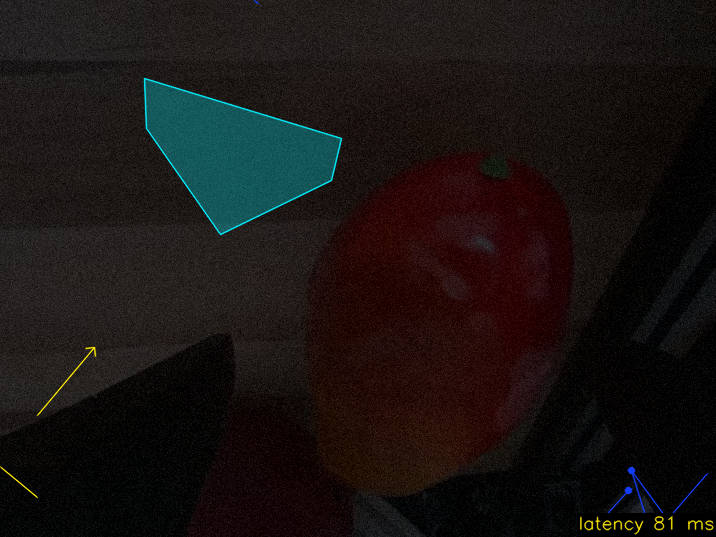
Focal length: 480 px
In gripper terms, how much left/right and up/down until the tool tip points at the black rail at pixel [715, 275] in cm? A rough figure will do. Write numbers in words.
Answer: nine centimetres to the right / zero centimetres up
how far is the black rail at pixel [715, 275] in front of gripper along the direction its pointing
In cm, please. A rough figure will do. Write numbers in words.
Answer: four centimetres
